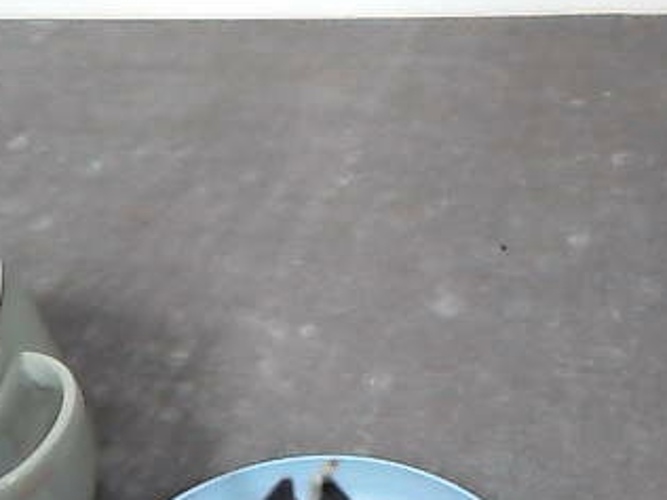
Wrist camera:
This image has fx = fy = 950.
Estimate the camera's range to the point at (541,452). Use centimetres. Format: JSON
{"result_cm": 42.4}
What's the depth to the point at (494,214) in centimetres? Format: JSON
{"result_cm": 56.6}
How far off is the point at (361,431) from the point at (541,452) in centimetres? Format: JSON
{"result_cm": 8.3}
